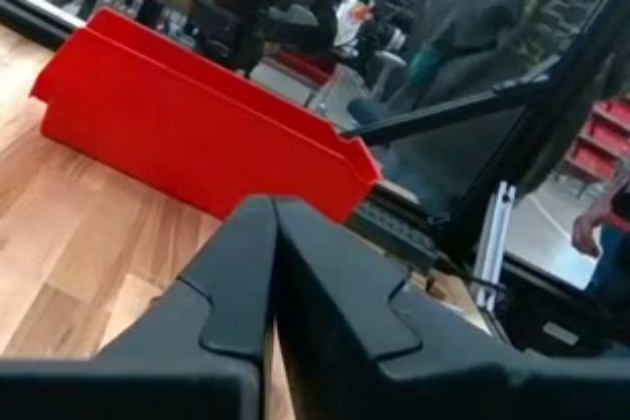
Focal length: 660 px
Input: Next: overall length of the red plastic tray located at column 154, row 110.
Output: I'd put the red plastic tray located at column 154, row 110 at 0.279 m.
